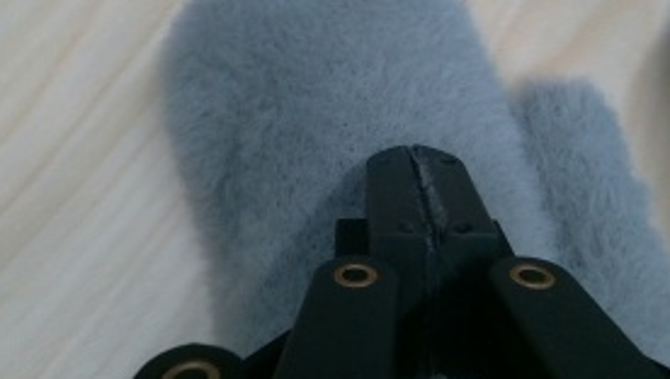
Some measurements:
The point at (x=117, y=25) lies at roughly 152 millimetres from the camera.
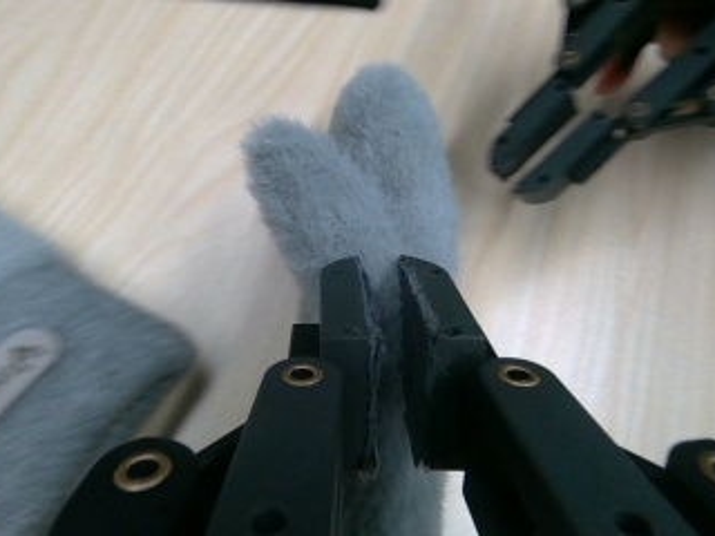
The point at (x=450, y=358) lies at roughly 79 millimetres from the camera.
